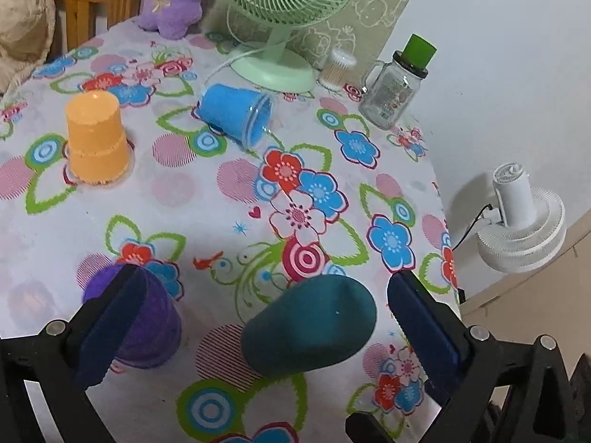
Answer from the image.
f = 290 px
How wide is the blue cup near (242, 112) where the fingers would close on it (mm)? 59 mm
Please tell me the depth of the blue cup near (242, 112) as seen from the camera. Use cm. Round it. 33 cm
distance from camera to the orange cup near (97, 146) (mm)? 236 mm
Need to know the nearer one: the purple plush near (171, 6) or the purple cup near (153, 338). the purple cup
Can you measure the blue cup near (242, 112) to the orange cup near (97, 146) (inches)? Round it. 6 in
